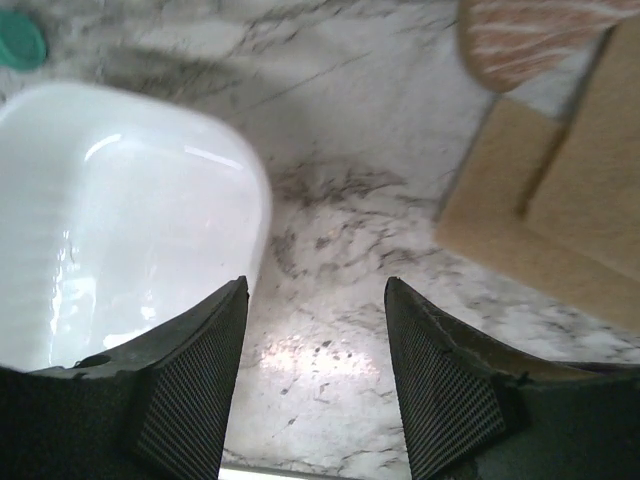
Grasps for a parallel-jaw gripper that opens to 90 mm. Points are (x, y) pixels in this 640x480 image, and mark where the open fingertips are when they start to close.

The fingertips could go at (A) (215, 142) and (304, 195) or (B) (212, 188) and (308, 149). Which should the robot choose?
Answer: B

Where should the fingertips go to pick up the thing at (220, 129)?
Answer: [[235, 181], [283, 151]]

